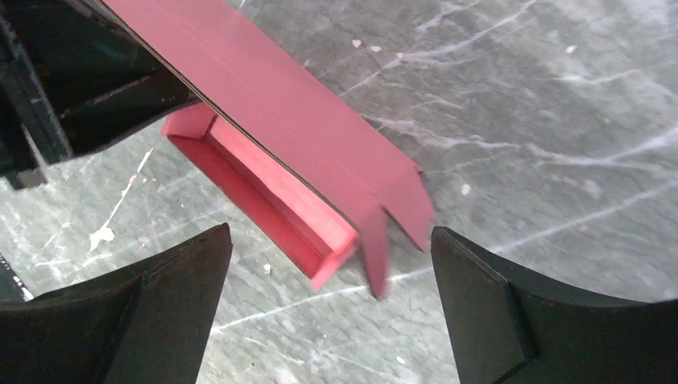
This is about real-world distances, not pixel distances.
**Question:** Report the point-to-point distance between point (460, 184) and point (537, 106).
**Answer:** 0.049 metres

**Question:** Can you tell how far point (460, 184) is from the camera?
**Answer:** 0.175 metres

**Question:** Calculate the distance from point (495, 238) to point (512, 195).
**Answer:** 0.023 metres

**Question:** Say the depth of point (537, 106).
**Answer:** 0.157 metres

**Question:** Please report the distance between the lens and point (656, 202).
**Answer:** 0.149 metres

